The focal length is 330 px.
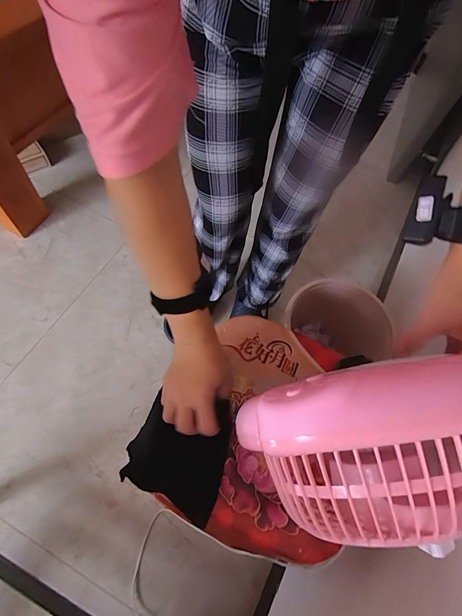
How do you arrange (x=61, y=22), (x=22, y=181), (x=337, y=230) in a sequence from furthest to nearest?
(x=337, y=230) → (x=22, y=181) → (x=61, y=22)

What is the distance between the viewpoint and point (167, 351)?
94.5 cm

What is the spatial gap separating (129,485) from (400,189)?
140.0 centimetres

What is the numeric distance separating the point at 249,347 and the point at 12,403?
2.359 ft

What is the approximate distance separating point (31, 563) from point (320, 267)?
110.3cm

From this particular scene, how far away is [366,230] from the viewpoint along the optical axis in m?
1.278

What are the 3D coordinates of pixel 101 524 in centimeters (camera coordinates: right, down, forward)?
(-29.6, 49.4, 76.2)

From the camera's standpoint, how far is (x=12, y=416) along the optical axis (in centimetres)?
84.6

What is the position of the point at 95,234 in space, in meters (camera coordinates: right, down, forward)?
(-0.447, -0.240, 1.097)

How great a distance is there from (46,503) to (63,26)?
905 millimetres

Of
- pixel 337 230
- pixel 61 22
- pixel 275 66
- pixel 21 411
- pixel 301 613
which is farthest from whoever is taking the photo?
pixel 337 230

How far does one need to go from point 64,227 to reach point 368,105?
3.238 ft

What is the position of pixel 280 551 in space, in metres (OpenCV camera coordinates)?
(0.057, 0.283, 0.388)

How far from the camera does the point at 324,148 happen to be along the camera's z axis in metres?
0.524

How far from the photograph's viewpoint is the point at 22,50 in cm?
88.4

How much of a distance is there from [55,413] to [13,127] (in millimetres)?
759

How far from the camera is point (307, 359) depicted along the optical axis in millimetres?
492

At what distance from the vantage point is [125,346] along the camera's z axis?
0.952 metres

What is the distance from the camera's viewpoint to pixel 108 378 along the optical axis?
0.911 meters

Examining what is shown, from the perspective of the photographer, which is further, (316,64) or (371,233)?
(371,233)

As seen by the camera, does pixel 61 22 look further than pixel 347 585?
No

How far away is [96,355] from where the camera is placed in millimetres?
936

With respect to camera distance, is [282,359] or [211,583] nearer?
[282,359]
